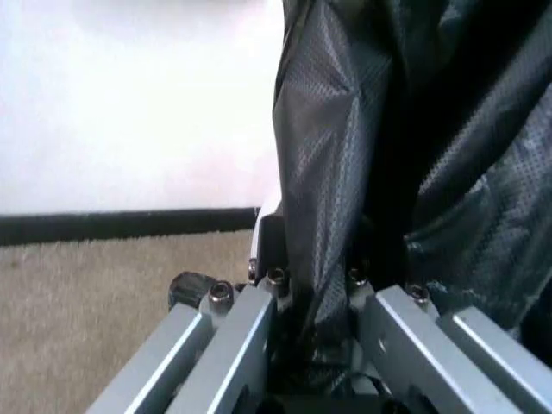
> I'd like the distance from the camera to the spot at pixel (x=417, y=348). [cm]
6.9 cm.
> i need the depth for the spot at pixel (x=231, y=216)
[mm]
647 mm.
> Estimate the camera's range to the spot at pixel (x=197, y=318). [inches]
3.1 in.
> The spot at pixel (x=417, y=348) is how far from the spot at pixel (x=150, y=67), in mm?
443 mm.
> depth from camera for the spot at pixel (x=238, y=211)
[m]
0.650 m.
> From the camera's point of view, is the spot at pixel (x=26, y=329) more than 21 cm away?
Yes.
